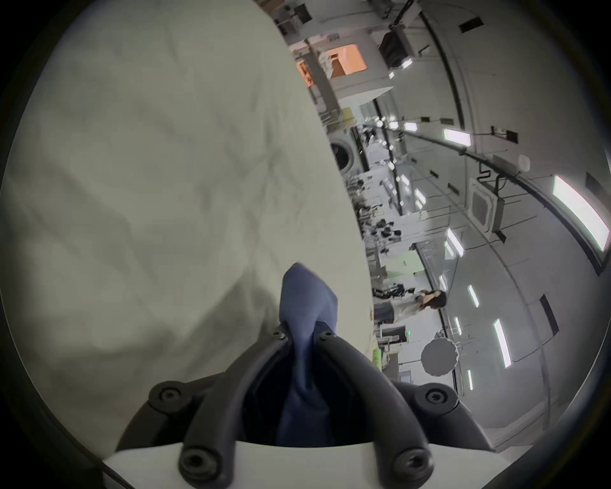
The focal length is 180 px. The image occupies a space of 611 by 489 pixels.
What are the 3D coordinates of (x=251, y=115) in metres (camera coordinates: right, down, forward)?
(-0.065, -0.156, 0.174)

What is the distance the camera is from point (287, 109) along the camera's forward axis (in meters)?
0.311

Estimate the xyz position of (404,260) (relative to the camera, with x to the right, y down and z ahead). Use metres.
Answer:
(3.397, 0.530, 5.645)

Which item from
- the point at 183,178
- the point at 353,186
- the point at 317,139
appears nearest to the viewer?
the point at 183,178

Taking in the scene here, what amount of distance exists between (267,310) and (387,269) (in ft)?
20.160

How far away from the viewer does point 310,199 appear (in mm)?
337

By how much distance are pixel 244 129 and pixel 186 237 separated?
13.4cm

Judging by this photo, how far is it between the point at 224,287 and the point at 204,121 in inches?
5.15

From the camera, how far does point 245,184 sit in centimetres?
15.1

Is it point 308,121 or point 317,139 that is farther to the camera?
point 317,139

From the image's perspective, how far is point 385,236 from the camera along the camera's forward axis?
201.06 inches

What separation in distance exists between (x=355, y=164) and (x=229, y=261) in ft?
7.257

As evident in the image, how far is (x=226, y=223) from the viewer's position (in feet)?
0.416

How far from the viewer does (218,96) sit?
120mm

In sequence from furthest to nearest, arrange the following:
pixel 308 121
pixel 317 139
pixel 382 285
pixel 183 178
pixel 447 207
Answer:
pixel 447 207 > pixel 382 285 > pixel 317 139 > pixel 308 121 > pixel 183 178

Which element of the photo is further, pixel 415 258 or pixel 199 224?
pixel 415 258

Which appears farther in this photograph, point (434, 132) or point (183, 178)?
point (434, 132)

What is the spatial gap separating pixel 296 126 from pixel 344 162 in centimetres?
190.4

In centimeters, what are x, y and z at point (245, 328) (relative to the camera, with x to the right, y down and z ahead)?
(-4.7, 6.5, 12.5)

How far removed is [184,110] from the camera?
87 millimetres

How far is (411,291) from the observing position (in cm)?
425.7

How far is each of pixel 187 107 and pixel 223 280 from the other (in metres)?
0.135

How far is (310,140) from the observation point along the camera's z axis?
44.7 cm
